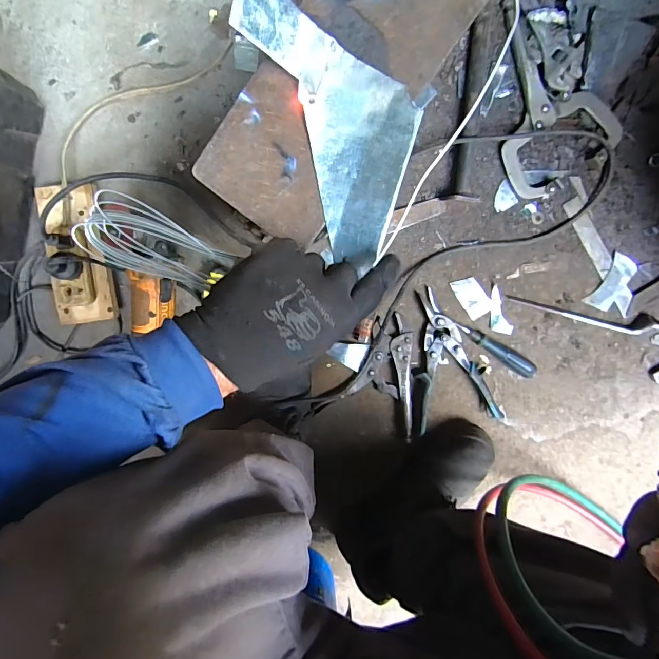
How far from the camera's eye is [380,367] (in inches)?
25.04

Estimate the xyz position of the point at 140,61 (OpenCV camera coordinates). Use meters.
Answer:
(-0.270, -0.385, 0.548)

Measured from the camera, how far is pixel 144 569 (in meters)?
0.183

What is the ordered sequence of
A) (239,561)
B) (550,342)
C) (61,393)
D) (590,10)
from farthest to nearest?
1. (550,342)
2. (590,10)
3. (61,393)
4. (239,561)

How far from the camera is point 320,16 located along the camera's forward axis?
0.322 metres

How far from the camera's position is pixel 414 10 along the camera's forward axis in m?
0.321

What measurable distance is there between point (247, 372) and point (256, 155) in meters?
0.192

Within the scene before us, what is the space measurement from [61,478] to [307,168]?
291mm

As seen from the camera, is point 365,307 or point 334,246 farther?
point 334,246

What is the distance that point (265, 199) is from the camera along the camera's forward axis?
1.146ft

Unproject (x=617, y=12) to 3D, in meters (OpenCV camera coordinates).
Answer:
(0.379, -0.418, 0.515)

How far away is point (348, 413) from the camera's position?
669mm

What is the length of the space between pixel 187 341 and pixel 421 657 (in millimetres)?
377

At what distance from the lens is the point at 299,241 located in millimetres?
359

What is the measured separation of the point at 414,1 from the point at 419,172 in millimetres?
274

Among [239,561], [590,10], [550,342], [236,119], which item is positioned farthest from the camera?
[550,342]

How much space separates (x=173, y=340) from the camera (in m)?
0.274

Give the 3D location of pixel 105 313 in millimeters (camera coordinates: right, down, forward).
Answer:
(-335, -26, 584)

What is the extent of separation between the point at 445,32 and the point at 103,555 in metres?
0.429

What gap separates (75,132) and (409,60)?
50.2cm

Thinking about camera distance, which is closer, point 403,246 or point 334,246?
point 334,246

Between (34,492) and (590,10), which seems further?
(590,10)

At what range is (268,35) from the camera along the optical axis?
0.300m
